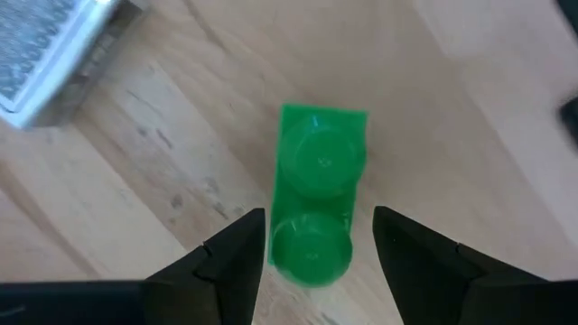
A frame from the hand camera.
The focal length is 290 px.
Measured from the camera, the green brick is 0.095 m away.
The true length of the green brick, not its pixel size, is 0.061 m.
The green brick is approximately 0.029 m in width.
